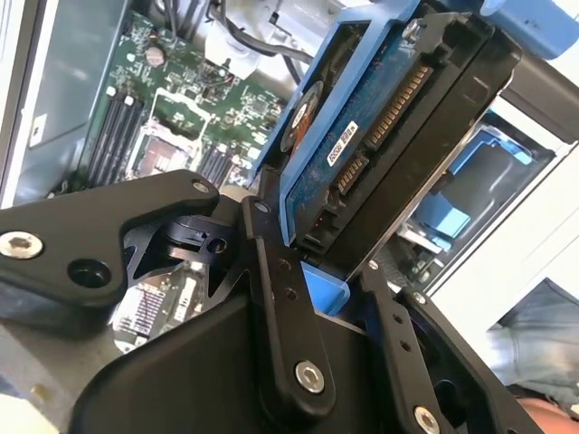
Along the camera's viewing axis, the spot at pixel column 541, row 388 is 35 in out.
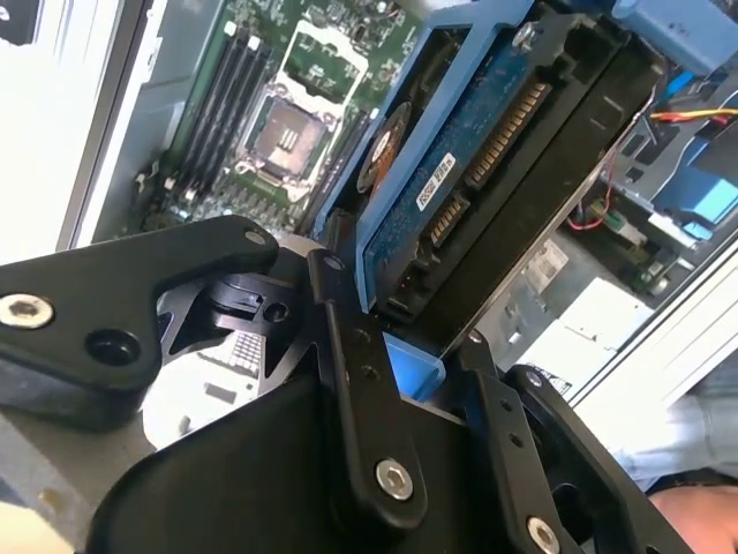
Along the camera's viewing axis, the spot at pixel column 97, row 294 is 3 in out.
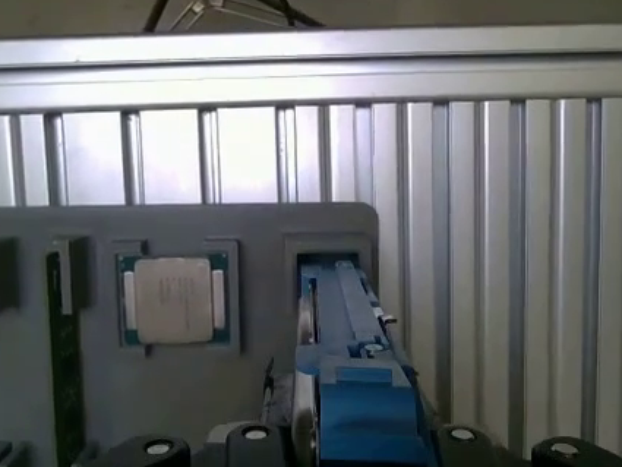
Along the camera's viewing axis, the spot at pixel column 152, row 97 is 11 in out.
